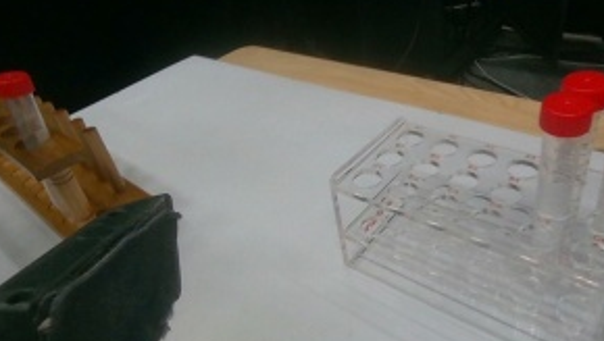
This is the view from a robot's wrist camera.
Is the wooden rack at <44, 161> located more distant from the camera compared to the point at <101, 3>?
no
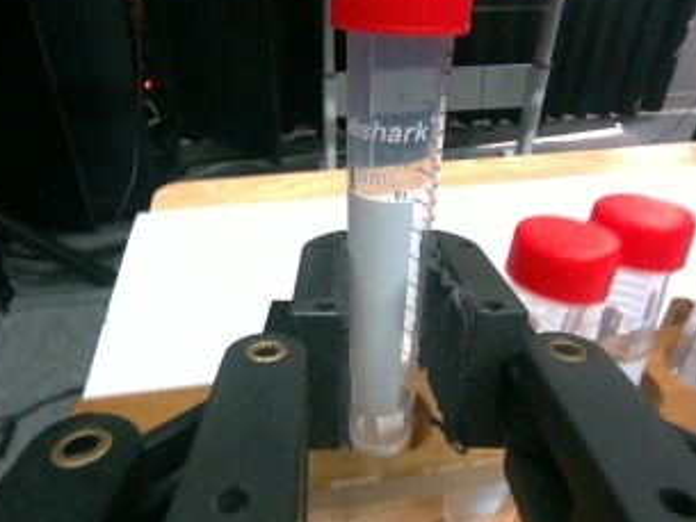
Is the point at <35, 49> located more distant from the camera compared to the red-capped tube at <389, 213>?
yes
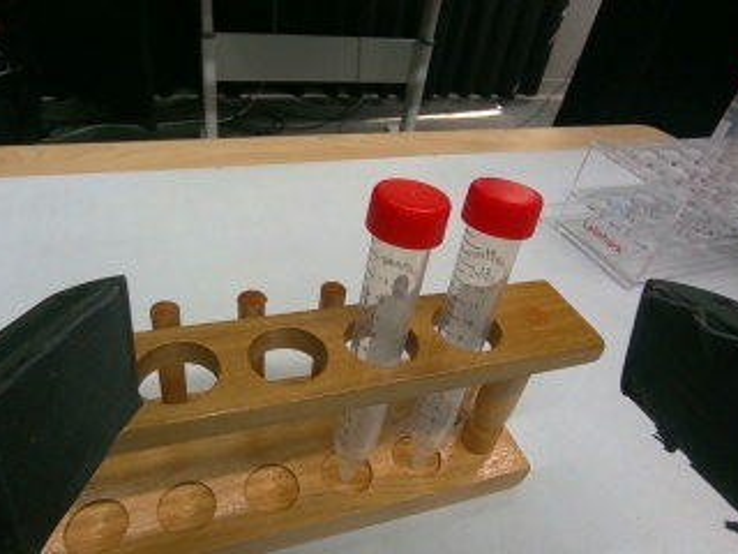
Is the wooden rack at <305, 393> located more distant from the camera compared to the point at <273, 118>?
no
